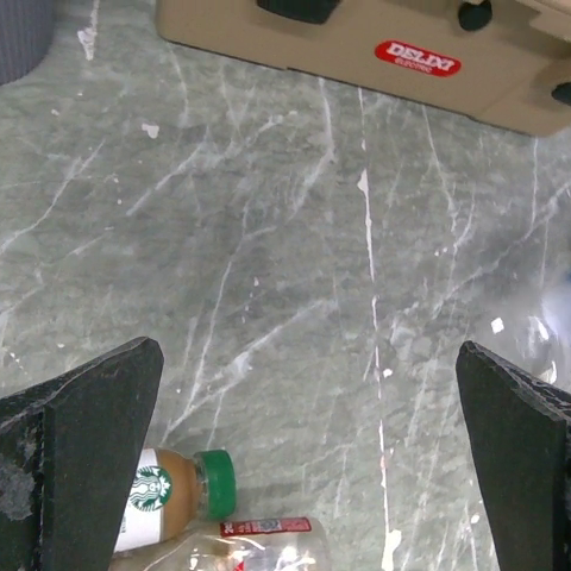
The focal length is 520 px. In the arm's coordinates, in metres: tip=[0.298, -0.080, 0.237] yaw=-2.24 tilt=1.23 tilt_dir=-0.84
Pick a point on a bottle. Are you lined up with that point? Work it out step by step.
Bottle: at (183, 488)
Spot straight below the gripper: (171, 404)
Offset right in the picture ≈ 0.003 m
Offset up in the picture ≈ -0.050 m
Picture right, in the arm's axes = (cos(yaw), sin(yaw)) = (cos(-2.24), sin(-2.24)) = (-0.620, -0.784)
Picture up, in the arm's axes = (-sin(yaw), cos(yaw)) = (0.784, -0.620)
Move = offset right · picture right + offset up · picture up = 0.003 · (-0.620, -0.784) + (-0.050) · (0.784, -0.620) = (-0.041, 0.029) m
New position = tip + move = (0.298, -0.080) + (-0.041, 0.029) = (0.257, -0.051) m
Length of the move = √((-0.041)² + 0.029²) = 0.050 m
Lined up (within 0.02 m)? 0.050 ≥ 0.02, so no
